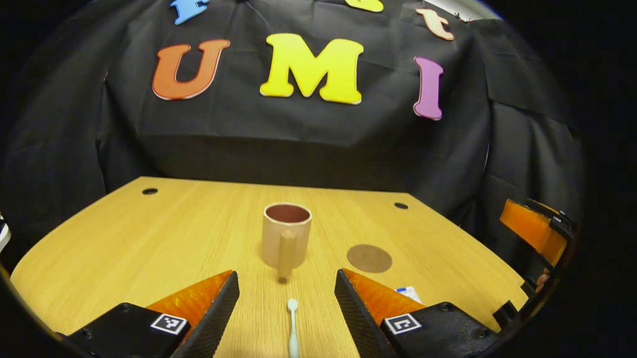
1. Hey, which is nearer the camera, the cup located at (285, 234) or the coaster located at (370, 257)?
That would be the cup.
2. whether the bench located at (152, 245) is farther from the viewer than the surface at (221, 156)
no
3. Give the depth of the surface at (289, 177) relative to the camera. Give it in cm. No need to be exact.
It's roughly 66 centimetres from the lens.
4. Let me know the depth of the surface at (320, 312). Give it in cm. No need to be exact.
The depth is 21 centimetres.
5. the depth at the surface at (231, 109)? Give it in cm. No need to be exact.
Roughly 57 centimetres from the viewpoint.
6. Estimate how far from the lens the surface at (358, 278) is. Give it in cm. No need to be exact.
The surface at (358, 278) sits about 12 centimetres away.
